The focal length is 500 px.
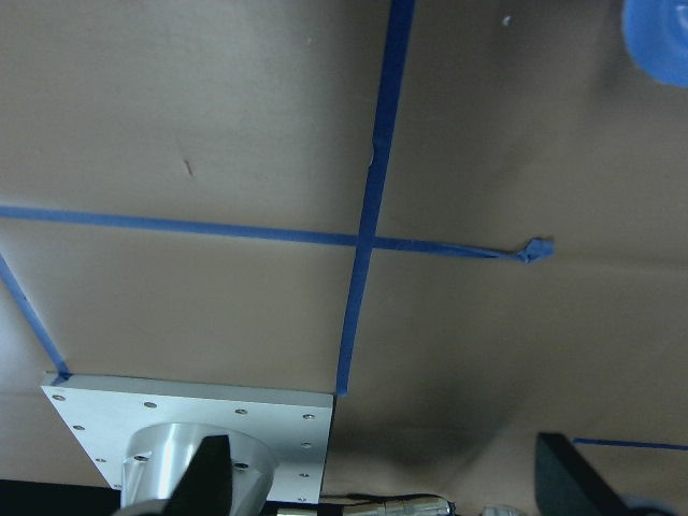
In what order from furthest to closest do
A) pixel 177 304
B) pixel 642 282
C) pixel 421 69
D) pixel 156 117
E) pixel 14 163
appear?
1. pixel 177 304
2. pixel 642 282
3. pixel 14 163
4. pixel 156 117
5. pixel 421 69

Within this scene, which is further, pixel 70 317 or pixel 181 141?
pixel 70 317

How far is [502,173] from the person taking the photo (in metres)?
0.267

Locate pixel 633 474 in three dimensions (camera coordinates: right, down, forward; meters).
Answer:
(0.320, 0.239, 0.553)

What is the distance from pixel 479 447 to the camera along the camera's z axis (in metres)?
0.517

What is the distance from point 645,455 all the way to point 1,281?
605mm

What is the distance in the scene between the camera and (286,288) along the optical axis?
0.342 m

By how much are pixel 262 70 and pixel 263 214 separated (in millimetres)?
88

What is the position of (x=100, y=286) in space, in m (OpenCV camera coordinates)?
(-0.171, 0.018, 0.346)

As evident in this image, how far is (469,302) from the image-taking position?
1.133 feet

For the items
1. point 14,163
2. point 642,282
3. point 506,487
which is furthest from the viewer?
point 506,487

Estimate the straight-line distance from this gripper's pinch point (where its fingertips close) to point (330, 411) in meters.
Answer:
0.288

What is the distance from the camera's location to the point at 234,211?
0.959ft

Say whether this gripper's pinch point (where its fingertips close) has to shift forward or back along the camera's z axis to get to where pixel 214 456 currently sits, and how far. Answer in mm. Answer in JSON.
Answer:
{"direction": "back", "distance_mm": 30}

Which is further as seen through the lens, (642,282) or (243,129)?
(642,282)

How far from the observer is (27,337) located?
395mm

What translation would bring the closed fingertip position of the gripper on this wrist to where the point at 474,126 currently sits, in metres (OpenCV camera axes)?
(0.051, -0.124, 0.087)

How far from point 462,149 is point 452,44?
0.181 ft

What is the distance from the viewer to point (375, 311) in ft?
1.167

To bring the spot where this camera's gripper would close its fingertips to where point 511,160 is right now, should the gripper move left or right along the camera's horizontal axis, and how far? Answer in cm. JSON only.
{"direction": "right", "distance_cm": 7.3}

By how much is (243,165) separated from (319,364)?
0.199 meters

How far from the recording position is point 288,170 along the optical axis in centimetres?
27.0

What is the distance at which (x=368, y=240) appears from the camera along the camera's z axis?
0.305 metres

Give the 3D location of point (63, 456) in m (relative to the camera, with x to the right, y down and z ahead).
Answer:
(-0.328, 0.228, 0.577)

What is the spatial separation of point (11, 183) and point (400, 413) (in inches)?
14.02

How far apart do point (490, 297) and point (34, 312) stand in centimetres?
33.2

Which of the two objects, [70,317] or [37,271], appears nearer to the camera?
[37,271]
